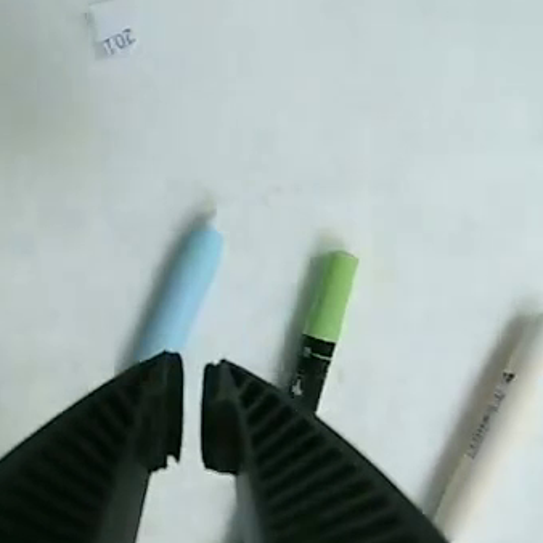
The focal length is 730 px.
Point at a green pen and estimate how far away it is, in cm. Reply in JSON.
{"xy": [326, 307], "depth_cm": 20.4}
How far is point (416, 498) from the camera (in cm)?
22.0
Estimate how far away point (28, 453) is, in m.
0.106
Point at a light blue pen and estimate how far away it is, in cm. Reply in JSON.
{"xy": [182, 291], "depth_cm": 20.6}
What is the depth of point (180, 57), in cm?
20.3
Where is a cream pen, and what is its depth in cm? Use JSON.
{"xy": [511, 413], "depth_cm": 21.5}
